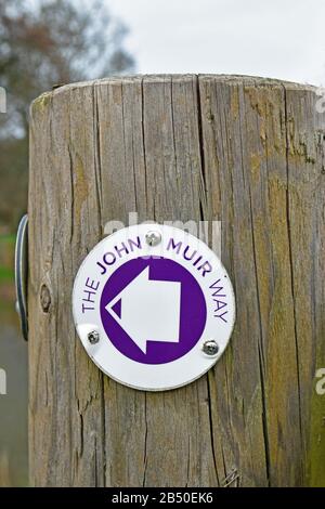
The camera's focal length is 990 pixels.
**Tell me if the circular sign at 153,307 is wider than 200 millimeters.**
No

